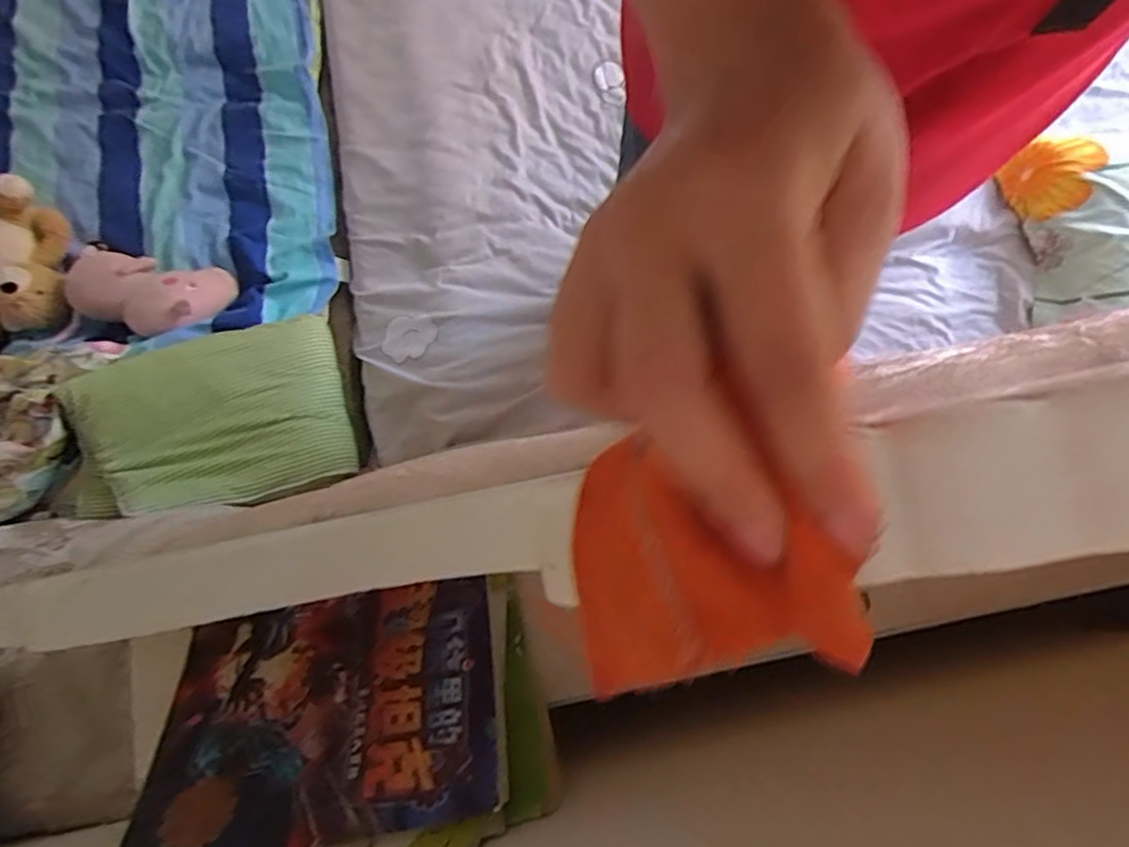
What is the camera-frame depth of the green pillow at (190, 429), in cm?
101.6
